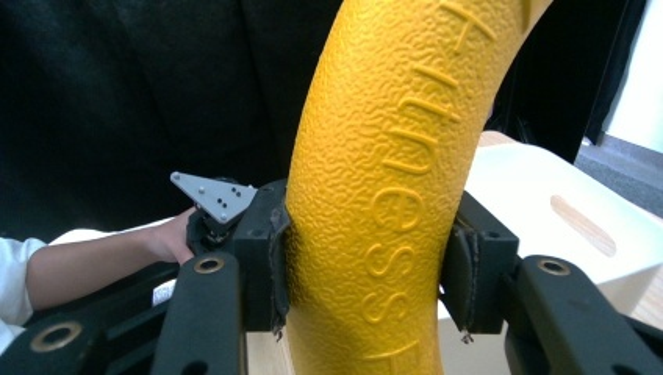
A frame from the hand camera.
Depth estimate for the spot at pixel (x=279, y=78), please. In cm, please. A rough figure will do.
Approx. 124 cm.
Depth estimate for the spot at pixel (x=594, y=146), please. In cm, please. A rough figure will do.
Approx. 168 cm.
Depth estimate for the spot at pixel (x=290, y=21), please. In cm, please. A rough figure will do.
Approx. 115 cm.
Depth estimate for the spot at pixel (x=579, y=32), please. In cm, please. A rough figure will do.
Approx. 112 cm.
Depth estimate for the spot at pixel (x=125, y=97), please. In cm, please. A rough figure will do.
Approx. 111 cm.
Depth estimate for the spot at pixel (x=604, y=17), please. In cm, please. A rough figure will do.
Approx. 104 cm.
